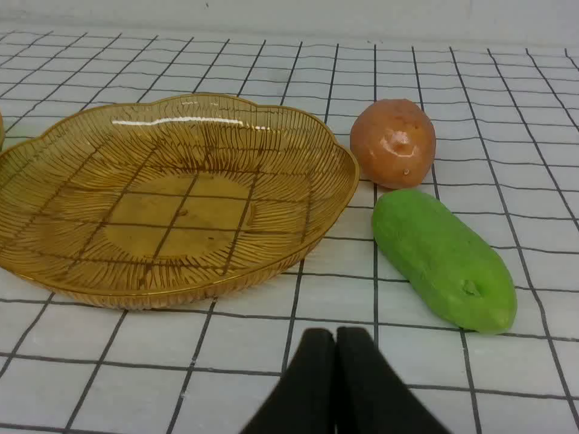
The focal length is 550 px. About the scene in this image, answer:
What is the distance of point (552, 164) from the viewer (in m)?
0.461

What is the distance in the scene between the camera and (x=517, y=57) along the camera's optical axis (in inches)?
27.32

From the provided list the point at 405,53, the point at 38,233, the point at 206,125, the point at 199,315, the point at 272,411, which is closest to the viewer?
the point at 272,411

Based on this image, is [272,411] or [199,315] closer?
[272,411]

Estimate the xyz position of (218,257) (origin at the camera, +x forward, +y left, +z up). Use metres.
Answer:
(0.359, 0.046, -0.027)

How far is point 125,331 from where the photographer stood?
0.311 m

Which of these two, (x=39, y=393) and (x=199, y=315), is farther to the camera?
(x=199, y=315)

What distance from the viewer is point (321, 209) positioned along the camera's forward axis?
0.390 metres

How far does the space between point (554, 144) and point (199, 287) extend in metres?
0.372

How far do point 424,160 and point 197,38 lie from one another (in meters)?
0.456

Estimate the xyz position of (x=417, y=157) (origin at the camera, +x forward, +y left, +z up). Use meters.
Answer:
(0.392, -0.092, 0.043)

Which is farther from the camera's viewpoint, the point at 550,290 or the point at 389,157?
the point at 389,157

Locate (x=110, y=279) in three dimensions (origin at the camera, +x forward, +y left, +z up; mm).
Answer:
(342, 109, -38)

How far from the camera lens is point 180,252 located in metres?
0.365

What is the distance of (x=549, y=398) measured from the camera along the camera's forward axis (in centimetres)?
26.6

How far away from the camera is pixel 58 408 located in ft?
0.887

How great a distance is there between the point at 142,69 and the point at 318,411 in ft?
2.050

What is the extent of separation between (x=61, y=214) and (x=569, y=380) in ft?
1.122

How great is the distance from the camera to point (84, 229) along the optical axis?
38.8 centimetres

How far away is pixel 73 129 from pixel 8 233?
0.379ft

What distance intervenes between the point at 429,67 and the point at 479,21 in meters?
0.122

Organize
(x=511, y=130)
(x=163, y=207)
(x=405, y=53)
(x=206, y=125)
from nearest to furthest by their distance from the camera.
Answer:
(x=163, y=207) → (x=206, y=125) → (x=511, y=130) → (x=405, y=53)

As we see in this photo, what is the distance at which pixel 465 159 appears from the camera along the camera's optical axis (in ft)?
1.540
